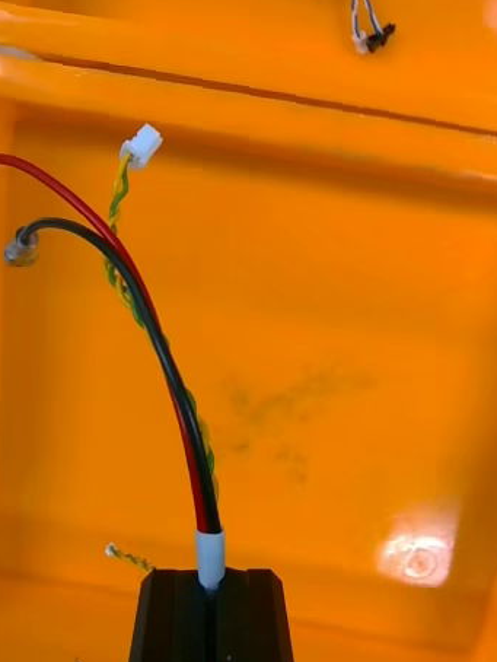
pixel (319, 493) range from camera (millimetres): 331
pixel (464, 505) range from camera (millimetres): 335
pixel (241, 506) range from camera (millimetres): 333
pixel (107, 21) range from camera (millimetres): 201
pixel (487, 483) range from camera (millimetres): 331
